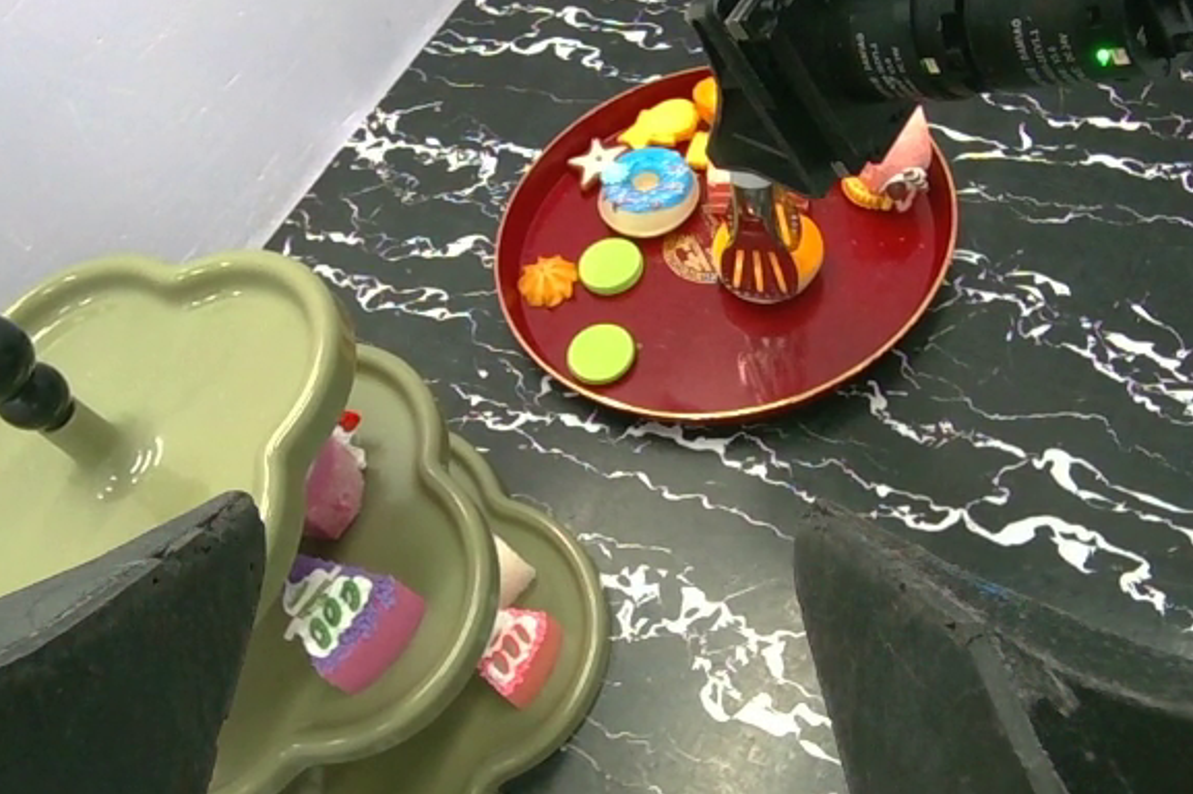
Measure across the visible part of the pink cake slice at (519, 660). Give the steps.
Real size ~ 4.6 cm
Edges: (505, 698), (537, 613)
Apparent size = sqrt((537 - 505)**2 + (698 - 613)**2) = 91 px
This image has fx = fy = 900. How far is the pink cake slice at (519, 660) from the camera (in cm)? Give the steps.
Depth = focal length * real size / apparent size = 900 * 4.6 / 91 = 45.5 cm
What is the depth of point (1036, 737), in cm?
7.7
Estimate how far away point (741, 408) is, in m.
0.541
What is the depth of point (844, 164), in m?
0.359
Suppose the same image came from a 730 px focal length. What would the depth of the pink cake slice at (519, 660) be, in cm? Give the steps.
Depth = focal length * real size / apparent size = 730 * 4.6 / 91 = 36.9 cm
